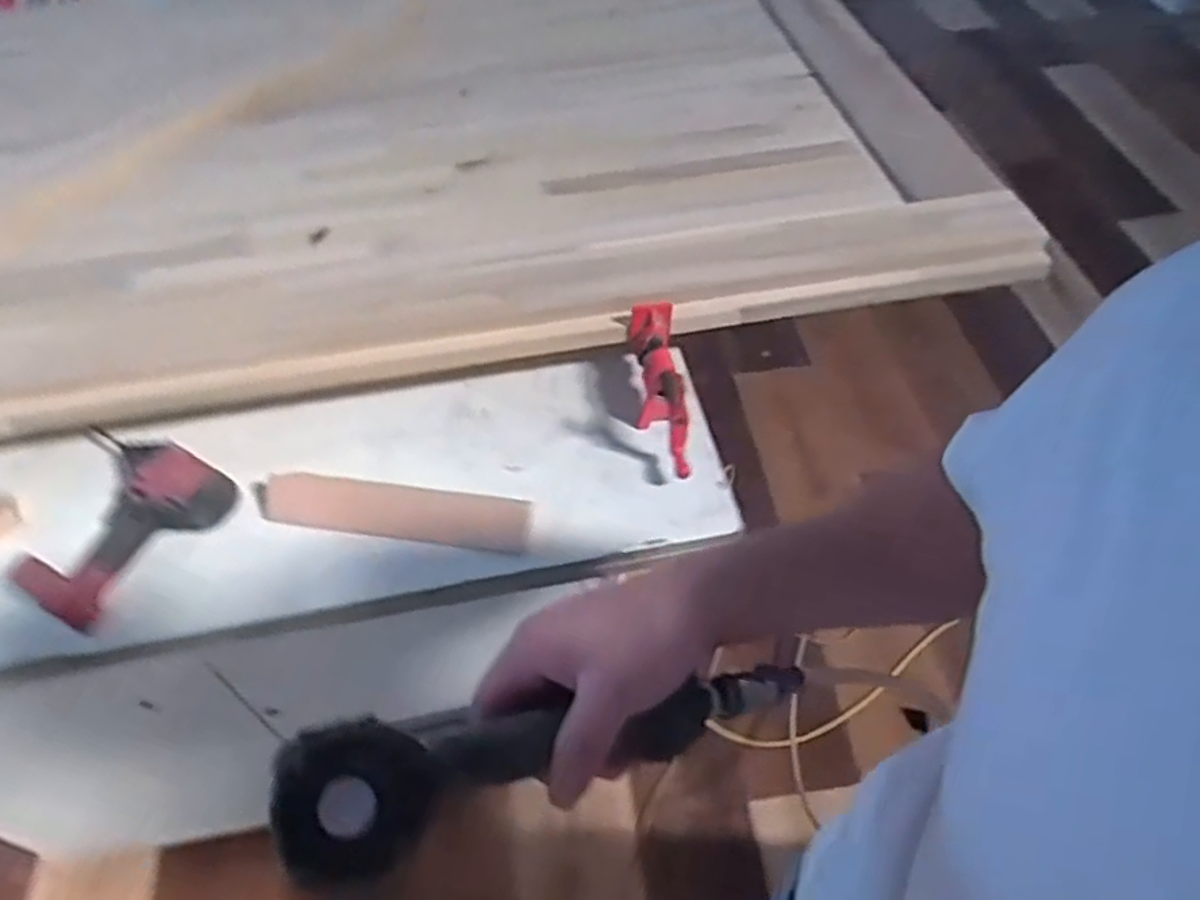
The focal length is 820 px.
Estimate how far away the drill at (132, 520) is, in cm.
83.2
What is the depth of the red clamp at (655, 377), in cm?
88.5
